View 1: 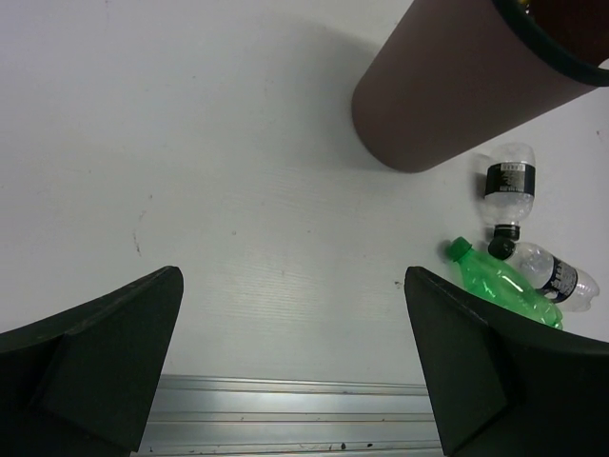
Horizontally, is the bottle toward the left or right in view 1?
right
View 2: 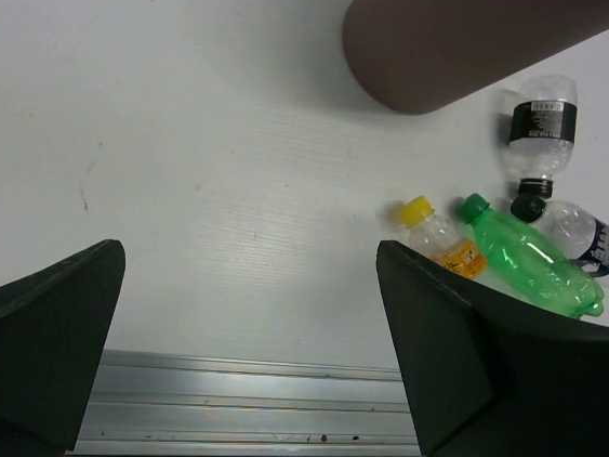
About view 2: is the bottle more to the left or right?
right
